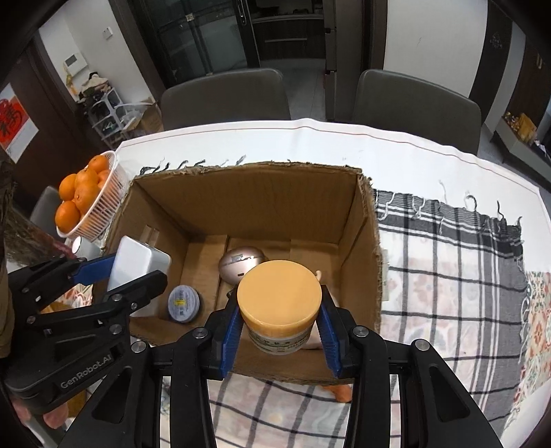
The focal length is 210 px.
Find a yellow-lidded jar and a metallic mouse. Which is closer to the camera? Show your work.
Yellow-lidded jar: at (280, 303), depth ≈ 9.4 cm
Metallic mouse: at (241, 264), depth ≈ 25.4 cm
Compare the depths: 9.4 < 25.4
Answer: yellow-lidded jar
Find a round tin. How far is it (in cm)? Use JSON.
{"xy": [183, 303], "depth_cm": 24.2}
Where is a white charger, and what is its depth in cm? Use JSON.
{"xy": [136, 264], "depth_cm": 12.9}
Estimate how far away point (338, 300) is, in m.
0.243
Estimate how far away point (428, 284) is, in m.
0.239
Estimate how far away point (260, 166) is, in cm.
16.3
